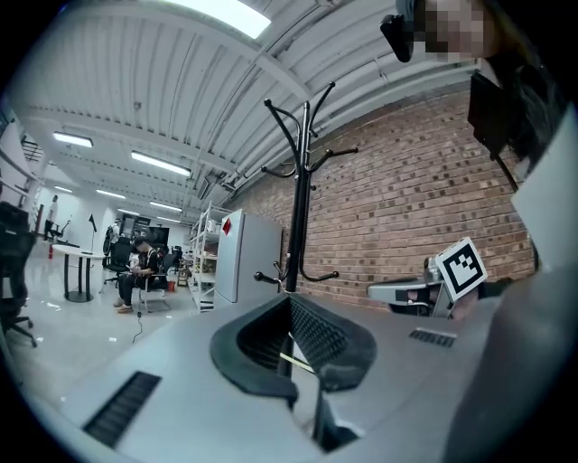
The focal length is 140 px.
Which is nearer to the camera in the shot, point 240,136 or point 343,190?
point 343,190

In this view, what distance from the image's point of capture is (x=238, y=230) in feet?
3.948

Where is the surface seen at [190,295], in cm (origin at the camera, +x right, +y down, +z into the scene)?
(-239.3, 156.0, 269.0)

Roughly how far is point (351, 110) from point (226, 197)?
11.382ft

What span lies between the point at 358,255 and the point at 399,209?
46.7cm

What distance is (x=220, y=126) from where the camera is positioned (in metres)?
1.700

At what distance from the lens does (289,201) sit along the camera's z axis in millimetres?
1741

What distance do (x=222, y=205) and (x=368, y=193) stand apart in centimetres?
419.8

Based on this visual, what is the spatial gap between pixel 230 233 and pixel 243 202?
5.847ft

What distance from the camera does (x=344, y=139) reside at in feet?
4.218

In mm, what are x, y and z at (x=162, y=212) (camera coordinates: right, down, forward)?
(-4274, -631, 3587)

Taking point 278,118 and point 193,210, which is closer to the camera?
point 278,118

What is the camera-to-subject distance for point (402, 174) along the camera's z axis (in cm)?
83.0

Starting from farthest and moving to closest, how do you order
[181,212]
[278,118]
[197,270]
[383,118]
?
[181,212] → [197,270] → [383,118] → [278,118]

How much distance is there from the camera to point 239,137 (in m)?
1.979

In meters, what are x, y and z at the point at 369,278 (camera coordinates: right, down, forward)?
(0.594, 0.356, 0.890)

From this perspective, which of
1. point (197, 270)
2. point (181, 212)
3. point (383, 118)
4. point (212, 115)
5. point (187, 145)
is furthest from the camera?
point (181, 212)

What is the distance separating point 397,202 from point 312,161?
3.651ft

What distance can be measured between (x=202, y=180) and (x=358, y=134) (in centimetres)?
369.3

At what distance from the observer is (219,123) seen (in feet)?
5.386

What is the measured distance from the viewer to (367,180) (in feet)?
3.413

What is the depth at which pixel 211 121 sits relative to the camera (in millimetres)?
1578

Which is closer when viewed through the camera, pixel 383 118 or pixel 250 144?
pixel 383 118
